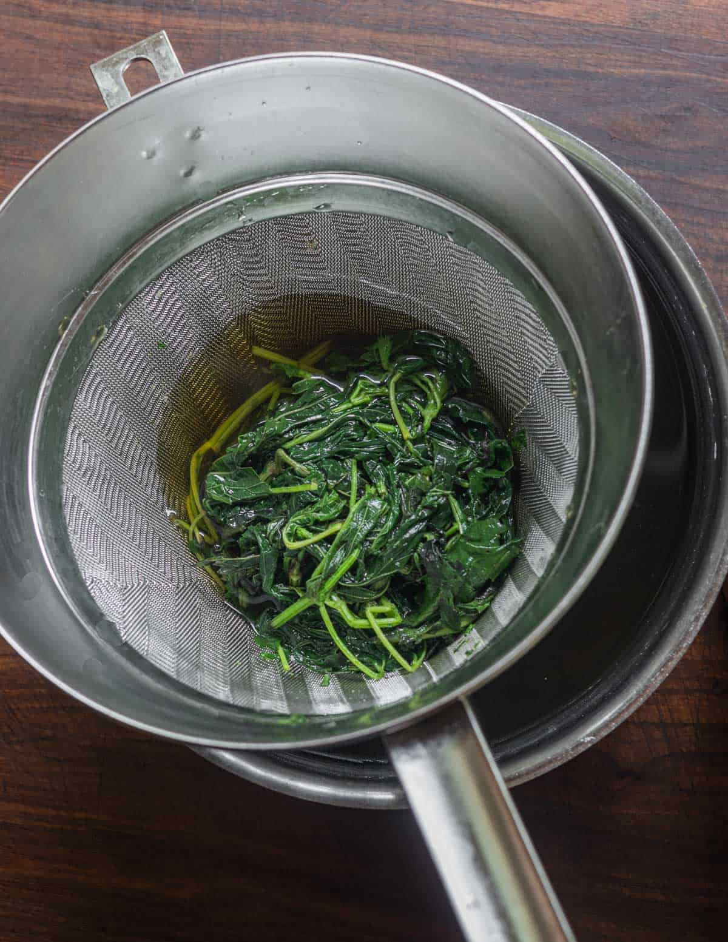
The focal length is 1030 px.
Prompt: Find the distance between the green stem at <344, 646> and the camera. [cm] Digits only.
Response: 35.3

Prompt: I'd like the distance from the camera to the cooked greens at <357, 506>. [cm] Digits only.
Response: 36.2

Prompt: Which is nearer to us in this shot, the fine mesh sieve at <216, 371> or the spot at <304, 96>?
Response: spot at <304, 96>

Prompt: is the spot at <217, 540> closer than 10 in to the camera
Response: No

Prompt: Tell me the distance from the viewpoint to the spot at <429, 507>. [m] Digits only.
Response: 0.360

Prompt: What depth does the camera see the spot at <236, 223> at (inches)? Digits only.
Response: 13.7

